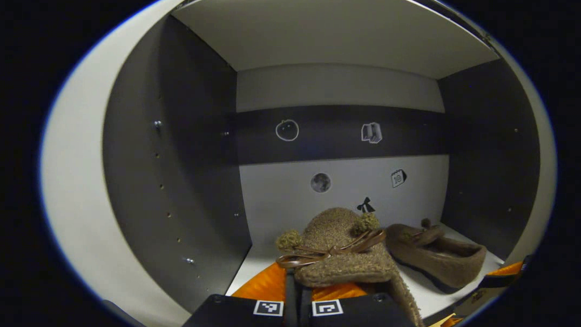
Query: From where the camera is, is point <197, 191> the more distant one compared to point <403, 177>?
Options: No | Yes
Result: No
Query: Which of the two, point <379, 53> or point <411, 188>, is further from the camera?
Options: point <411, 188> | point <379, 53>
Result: point <411, 188>
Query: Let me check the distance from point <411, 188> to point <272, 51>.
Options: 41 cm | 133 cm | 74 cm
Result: 41 cm
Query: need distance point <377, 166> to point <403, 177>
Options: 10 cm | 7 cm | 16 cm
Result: 7 cm
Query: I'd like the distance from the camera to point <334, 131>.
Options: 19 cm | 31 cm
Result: 31 cm
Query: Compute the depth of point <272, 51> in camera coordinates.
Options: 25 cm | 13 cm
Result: 25 cm
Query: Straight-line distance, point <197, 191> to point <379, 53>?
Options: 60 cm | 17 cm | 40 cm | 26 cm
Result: 40 cm
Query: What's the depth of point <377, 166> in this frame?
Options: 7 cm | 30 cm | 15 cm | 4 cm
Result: 30 cm
